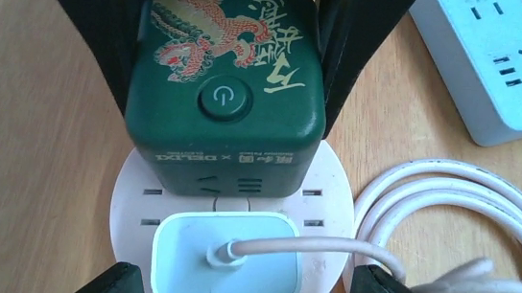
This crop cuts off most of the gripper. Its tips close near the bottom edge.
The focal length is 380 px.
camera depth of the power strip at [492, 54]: 18 cm
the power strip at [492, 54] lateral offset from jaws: Right 12 cm
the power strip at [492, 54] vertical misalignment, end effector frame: Up 4 cm
